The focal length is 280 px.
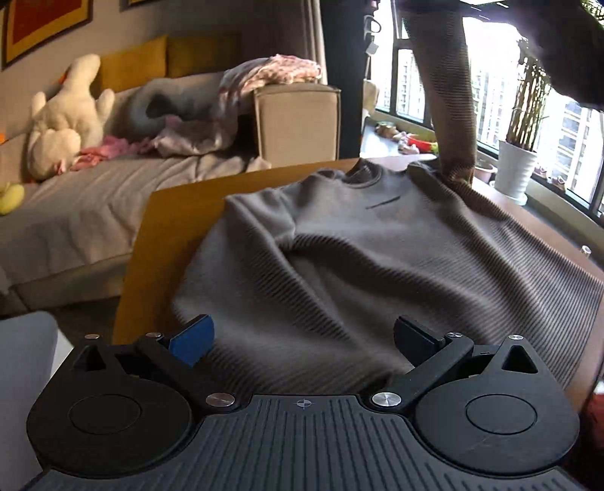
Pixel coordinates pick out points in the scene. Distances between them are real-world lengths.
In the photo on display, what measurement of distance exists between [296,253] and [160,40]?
1463 mm

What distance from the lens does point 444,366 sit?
0.073m

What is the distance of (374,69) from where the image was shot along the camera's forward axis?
3239 mm

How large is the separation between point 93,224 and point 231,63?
40.59 inches

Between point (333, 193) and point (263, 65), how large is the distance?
0.574m

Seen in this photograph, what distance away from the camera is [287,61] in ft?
2.330

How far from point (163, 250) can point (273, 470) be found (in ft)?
0.978

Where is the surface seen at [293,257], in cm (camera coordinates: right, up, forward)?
(-0.8, -0.5, 25.7)

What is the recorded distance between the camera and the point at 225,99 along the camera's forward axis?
0.703 metres

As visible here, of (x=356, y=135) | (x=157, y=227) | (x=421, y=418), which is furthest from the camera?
(x=356, y=135)

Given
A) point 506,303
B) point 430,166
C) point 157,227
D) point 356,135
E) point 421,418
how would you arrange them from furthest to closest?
1. point 356,135
2. point 430,166
3. point 157,227
4. point 506,303
5. point 421,418

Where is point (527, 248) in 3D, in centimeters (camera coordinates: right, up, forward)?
(28.4, 0.4, 27.1)

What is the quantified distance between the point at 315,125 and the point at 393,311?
672 millimetres

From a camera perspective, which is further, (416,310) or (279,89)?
(279,89)

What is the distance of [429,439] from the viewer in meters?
0.045

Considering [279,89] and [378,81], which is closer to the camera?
[279,89]

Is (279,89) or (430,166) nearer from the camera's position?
(430,166)

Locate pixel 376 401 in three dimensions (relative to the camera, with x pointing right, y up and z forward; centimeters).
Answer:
(1.8, -3.7, 6.1)

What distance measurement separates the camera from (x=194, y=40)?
104.0 centimetres

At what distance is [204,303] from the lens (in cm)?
20.0

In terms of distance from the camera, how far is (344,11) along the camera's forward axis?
936 mm

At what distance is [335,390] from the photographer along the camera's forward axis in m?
0.130

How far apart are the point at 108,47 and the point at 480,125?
290.1 cm
